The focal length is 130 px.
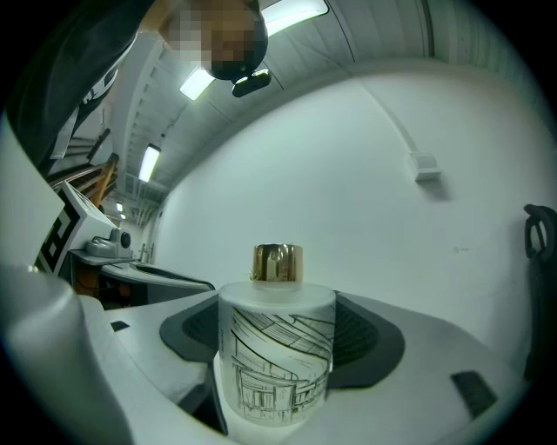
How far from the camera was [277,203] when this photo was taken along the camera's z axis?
56.2cm

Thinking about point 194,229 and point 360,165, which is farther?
point 194,229

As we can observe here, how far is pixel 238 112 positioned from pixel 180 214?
1.371 meters

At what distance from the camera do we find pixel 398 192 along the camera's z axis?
317 mm

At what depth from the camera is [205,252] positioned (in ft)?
2.541

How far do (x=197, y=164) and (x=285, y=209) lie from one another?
1.739 metres

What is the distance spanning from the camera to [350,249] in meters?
0.358

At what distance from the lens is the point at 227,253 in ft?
2.130

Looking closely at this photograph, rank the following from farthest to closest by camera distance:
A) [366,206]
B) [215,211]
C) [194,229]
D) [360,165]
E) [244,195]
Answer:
[194,229] → [215,211] → [244,195] → [360,165] → [366,206]

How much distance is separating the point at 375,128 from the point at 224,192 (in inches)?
36.32

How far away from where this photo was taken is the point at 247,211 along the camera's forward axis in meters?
0.654

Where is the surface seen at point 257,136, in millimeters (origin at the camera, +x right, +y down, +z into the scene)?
(-164, -652, 870)

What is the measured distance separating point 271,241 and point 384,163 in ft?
1.669

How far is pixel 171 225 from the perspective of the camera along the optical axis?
4.778ft

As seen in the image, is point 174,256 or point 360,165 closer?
point 360,165

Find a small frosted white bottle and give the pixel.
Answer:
(276, 361)

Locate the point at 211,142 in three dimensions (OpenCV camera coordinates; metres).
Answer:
(-0.939, -1.135, 1.550)

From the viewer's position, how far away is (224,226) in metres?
0.730
